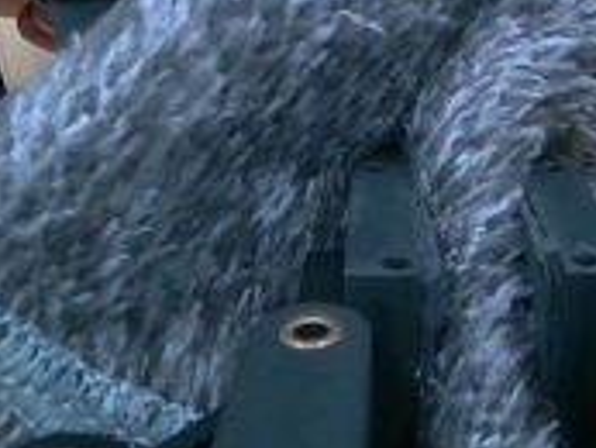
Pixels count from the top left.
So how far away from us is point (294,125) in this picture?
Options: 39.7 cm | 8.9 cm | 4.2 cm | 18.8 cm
8.9 cm
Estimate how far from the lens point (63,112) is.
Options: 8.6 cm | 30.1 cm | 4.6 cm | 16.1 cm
8.6 cm
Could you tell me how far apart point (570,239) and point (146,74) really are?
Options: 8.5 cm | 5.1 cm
5.1 cm
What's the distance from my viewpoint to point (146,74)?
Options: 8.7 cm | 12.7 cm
8.7 cm
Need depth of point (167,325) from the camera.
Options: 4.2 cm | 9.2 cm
9.2 cm
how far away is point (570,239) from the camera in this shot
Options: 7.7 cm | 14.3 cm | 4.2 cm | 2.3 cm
7.7 cm
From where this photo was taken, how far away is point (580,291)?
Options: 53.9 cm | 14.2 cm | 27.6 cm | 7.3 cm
7.3 cm
